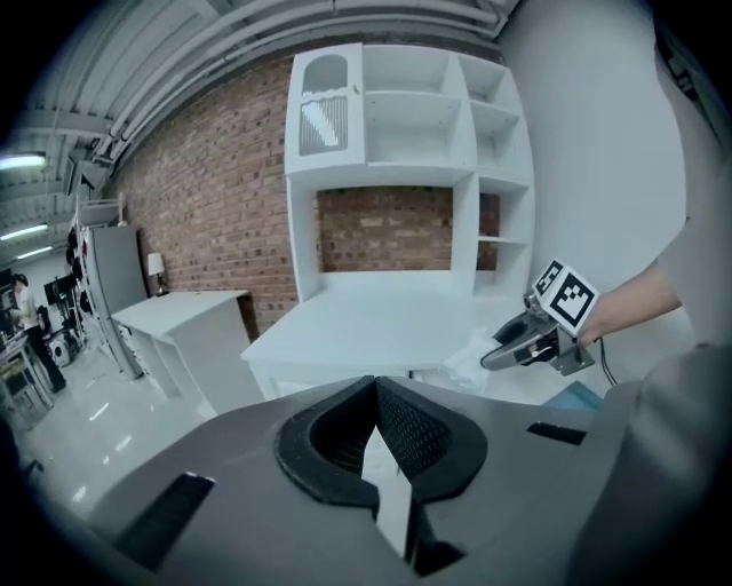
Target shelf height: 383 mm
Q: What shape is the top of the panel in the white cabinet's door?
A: Rounded, like an arch
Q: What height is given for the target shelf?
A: 383 mm
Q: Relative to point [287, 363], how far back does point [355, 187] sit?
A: 458 mm.
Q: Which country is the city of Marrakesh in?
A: Morocco
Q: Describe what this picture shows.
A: A wide fisheye view from a gripper shows a white desk with a hutch of shelves against a brick wall, with someone's arm holding another gripper on the right and a person standing far off on the left.
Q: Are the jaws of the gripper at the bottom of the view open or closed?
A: Closed at the tips
